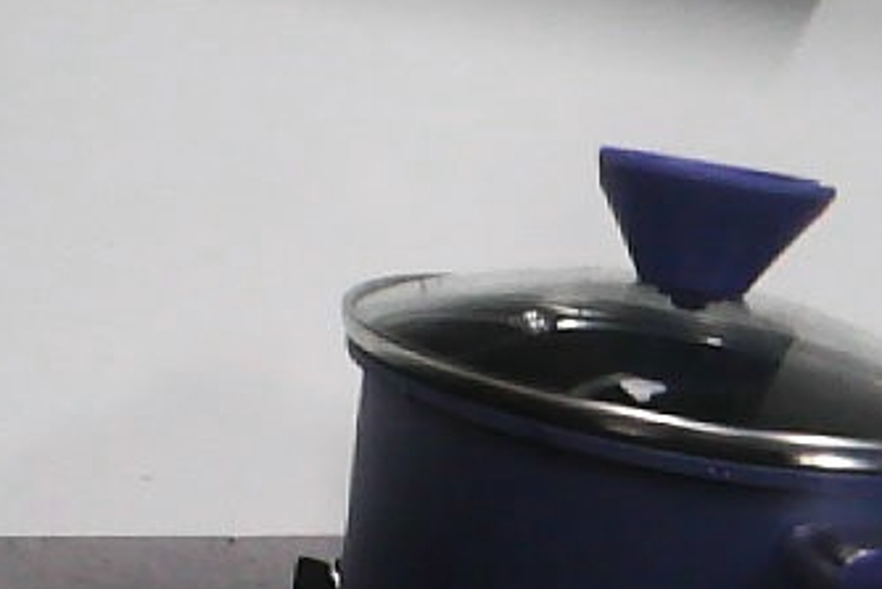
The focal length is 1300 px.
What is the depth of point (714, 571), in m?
0.270
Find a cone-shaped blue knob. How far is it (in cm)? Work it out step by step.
Location: (706, 225)
Edge pixels: (695, 305), (718, 165)
Size in pixels = sqrt((718 - 695)^2 + (305 - 165)^2) = 142 px
Actual size: about 3.6 cm
Distance from the camera = focal length * actual size / size in pixels = 1300 * 3.6 / 142 = 33.0 cm
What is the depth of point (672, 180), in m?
0.304
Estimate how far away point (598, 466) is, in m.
0.267
